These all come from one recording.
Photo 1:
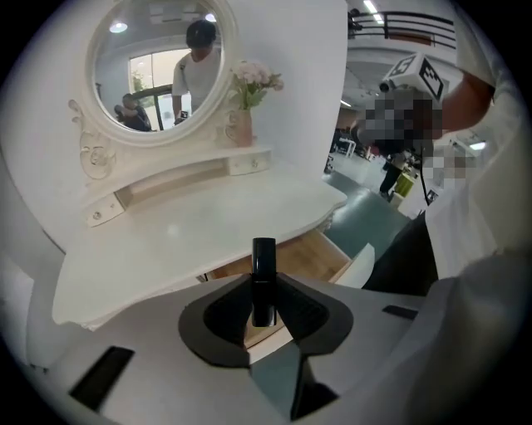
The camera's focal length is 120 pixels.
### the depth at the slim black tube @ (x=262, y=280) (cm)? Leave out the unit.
10.3

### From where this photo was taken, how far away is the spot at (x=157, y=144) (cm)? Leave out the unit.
30.9

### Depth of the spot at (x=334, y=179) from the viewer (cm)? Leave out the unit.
268.8

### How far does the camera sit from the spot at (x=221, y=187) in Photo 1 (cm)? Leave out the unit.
37.2

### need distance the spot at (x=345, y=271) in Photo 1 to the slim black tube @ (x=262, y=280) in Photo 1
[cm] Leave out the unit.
23.7

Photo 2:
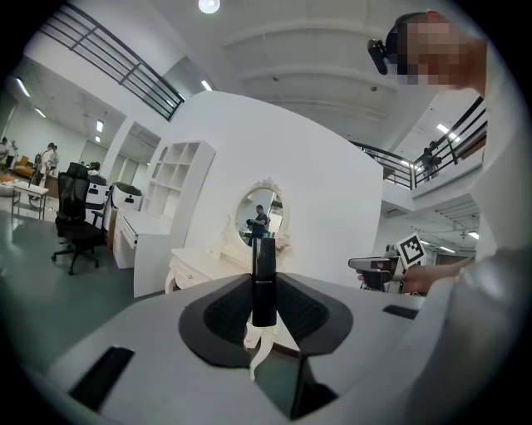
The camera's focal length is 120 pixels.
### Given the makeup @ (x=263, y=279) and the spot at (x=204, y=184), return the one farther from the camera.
spot at (x=204, y=184)

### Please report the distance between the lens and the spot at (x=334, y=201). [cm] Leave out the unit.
99.5

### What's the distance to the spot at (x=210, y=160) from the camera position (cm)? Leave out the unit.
145.0

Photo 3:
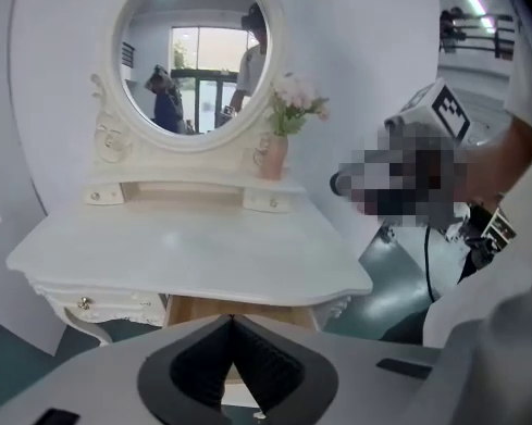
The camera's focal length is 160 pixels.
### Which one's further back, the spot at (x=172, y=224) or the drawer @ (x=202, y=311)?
spot at (x=172, y=224)

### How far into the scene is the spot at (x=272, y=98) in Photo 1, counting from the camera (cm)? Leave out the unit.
43.2

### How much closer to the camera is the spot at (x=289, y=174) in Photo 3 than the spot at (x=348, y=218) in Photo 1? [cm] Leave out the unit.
115.8

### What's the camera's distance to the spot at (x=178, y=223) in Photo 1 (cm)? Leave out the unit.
26.1

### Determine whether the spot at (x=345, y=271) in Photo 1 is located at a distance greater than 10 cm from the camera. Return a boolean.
True

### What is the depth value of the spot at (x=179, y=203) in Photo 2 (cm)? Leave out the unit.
120.9

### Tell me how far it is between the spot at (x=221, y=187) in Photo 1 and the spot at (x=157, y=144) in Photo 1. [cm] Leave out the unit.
27.6

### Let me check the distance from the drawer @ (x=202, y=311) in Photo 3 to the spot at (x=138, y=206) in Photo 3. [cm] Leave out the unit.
36.3

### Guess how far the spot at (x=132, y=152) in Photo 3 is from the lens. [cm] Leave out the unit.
42.6

